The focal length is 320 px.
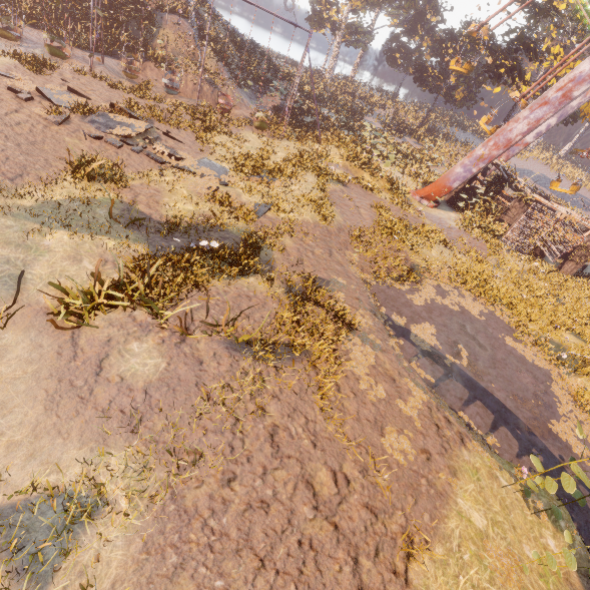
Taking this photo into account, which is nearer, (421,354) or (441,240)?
(421,354)

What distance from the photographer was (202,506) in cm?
487

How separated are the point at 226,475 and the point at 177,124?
57.6ft

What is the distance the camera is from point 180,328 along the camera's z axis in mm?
6831

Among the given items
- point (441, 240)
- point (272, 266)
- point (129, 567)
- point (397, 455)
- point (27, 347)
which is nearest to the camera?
point (129, 567)

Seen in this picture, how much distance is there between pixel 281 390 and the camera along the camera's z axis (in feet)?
22.8

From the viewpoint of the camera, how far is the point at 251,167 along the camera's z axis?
15.5 metres

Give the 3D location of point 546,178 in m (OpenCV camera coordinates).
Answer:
(35.36, -16.31, 45.84)

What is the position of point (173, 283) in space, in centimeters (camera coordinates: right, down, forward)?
(-307, -27, 810)

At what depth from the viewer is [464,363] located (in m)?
11.1

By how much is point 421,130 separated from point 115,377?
152ft

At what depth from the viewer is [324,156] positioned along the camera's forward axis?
20349 mm

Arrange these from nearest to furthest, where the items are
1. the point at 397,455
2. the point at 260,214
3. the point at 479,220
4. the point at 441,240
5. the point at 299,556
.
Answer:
the point at 299,556, the point at 397,455, the point at 260,214, the point at 441,240, the point at 479,220

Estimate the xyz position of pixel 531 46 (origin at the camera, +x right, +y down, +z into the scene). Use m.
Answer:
(18.93, -19.87, 26.31)

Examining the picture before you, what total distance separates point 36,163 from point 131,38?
20.9 metres

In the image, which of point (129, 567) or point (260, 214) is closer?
point (129, 567)

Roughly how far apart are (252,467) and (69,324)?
427 centimetres

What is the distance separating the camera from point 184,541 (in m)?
4.51

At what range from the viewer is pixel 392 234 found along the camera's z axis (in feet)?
49.6

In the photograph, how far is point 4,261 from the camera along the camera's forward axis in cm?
679

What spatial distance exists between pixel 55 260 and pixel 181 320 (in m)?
3.45

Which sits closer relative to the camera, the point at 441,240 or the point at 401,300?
the point at 401,300

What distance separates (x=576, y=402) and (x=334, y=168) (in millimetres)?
16294
